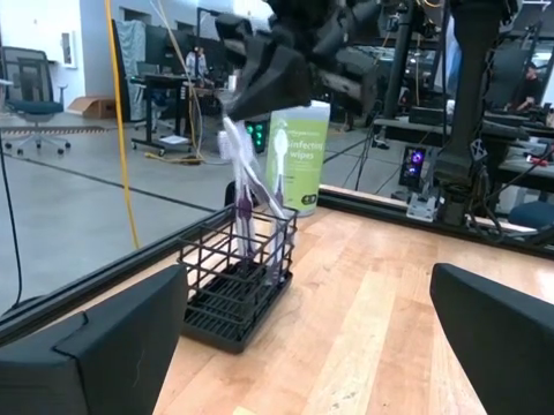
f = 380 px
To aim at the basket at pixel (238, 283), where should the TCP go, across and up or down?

5.3 centimetres left; 17.6 centimetres down

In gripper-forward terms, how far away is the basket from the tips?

29.1 centimetres

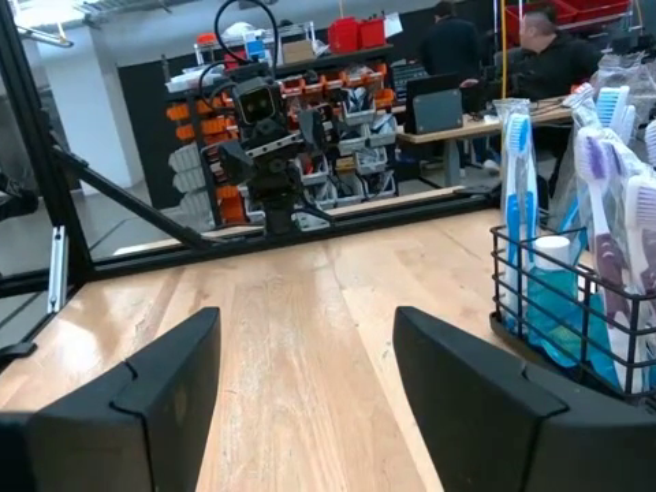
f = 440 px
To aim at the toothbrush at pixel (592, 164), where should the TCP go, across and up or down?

16.8 centimetres right; 1.5 centimetres up

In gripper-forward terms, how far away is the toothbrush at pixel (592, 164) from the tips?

14.4 centimetres

